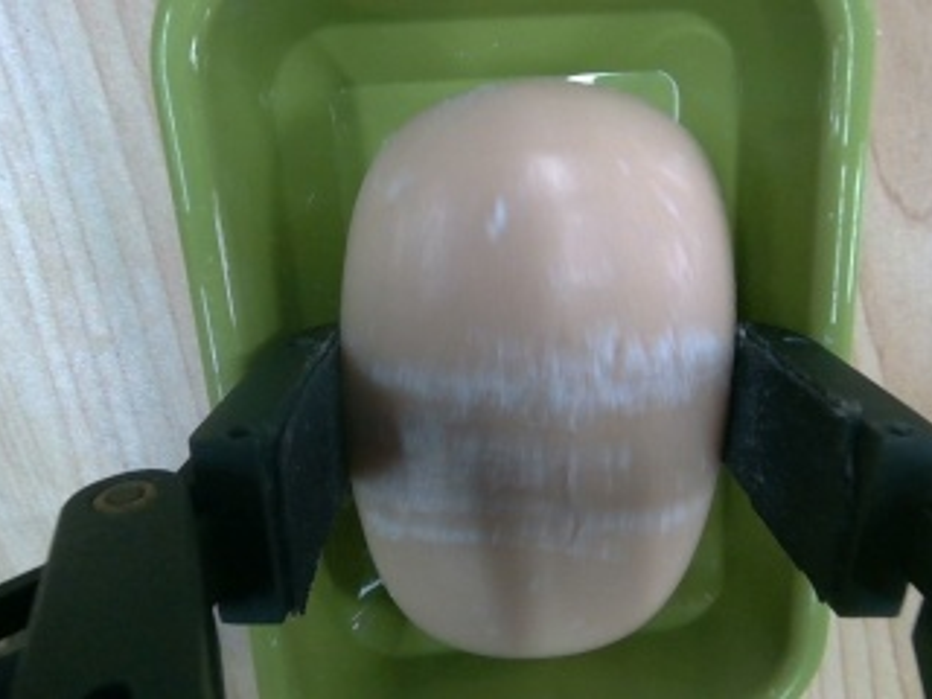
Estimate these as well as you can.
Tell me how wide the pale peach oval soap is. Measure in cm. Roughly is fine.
It measures about 5 cm.
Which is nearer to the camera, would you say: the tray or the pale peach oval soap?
Should be the pale peach oval soap.
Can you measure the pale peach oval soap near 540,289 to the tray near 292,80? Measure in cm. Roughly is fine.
~6 cm
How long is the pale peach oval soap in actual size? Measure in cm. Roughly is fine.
It's about 7 cm long.
